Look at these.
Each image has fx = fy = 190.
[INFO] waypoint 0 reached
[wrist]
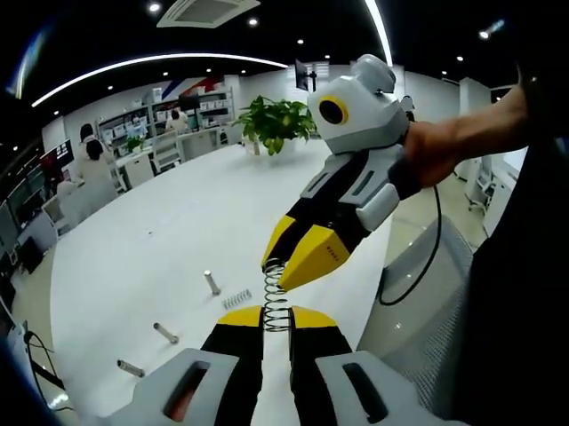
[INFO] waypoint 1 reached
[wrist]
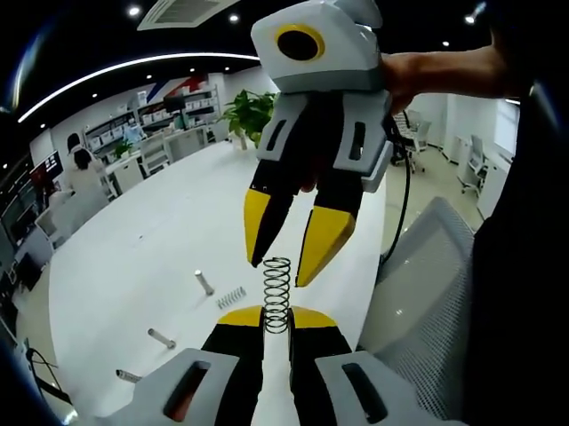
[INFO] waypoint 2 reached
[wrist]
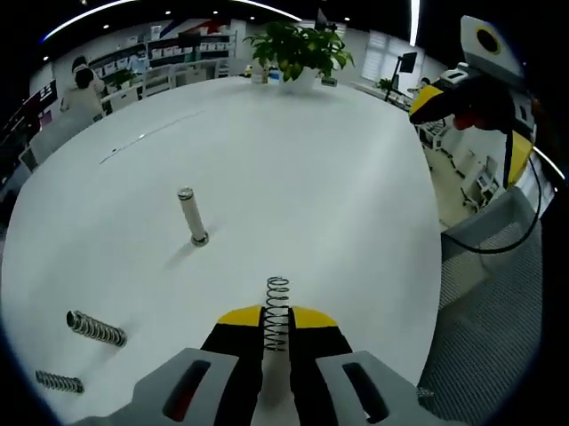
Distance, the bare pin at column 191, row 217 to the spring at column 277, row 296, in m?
0.09
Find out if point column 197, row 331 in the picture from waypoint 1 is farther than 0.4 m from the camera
nope
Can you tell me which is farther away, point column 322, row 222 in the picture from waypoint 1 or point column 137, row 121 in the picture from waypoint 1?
point column 137, row 121 in the picture from waypoint 1
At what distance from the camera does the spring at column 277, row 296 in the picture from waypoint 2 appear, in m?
0.14
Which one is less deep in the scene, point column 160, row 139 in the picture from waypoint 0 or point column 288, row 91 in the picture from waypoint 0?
point column 160, row 139 in the picture from waypoint 0
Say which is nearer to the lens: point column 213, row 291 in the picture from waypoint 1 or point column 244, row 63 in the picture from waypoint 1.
point column 213, row 291 in the picture from waypoint 1
